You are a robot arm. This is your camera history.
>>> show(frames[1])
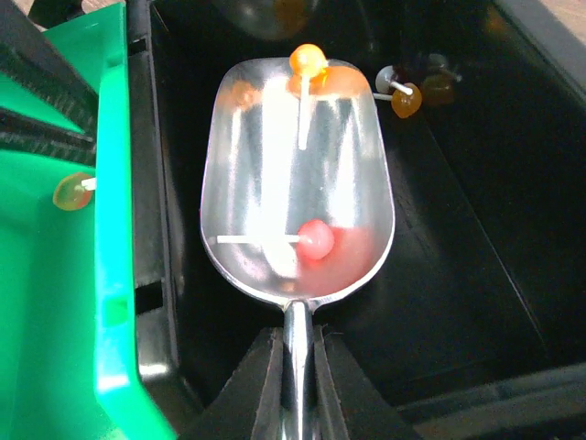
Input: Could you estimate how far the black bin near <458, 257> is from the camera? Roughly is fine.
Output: 145 mm
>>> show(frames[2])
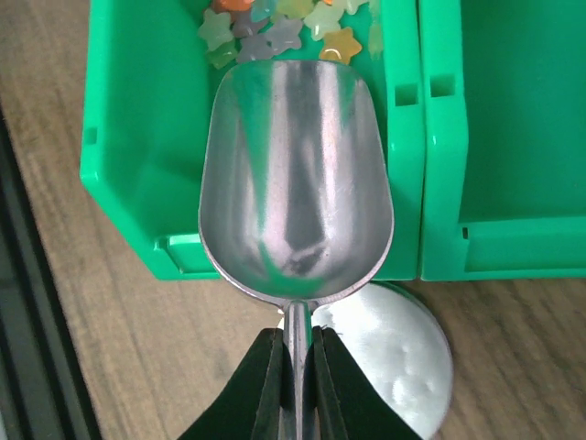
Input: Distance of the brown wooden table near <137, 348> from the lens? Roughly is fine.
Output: 207 mm
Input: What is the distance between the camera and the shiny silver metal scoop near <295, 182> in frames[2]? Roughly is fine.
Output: 119 mm
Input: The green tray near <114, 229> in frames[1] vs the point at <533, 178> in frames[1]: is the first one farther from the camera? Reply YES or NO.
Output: NO
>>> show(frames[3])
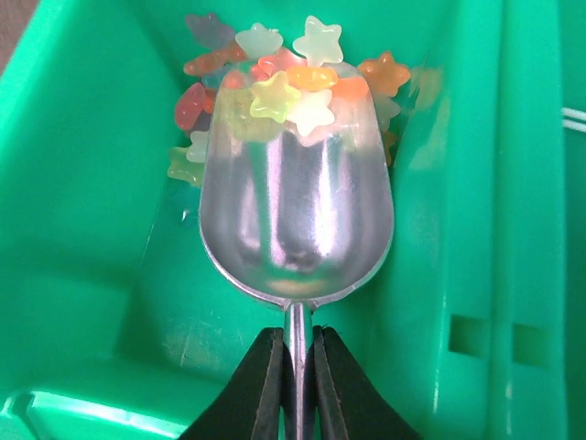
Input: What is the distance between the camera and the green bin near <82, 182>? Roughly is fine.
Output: 111 mm
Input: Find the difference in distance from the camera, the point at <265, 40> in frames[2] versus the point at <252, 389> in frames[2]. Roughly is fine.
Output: 131 mm
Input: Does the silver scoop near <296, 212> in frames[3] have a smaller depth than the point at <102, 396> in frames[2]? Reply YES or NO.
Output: YES
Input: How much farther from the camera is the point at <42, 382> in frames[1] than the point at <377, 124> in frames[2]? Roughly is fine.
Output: 34 mm
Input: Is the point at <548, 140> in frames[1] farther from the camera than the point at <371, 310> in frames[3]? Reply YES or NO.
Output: NO
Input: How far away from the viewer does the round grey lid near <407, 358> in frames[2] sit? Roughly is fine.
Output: 159 mm
